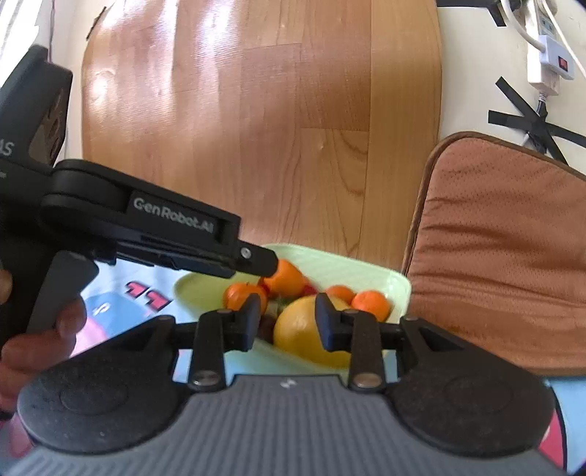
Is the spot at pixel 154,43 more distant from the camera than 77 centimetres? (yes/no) no
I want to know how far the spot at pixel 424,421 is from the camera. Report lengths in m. 0.037 metres
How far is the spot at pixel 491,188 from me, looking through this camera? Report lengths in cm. 27.3 centimetres
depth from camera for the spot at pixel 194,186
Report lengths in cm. 44.9 centimetres
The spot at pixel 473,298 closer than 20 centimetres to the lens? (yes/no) no
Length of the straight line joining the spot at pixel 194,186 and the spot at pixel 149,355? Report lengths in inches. 16.7 inches
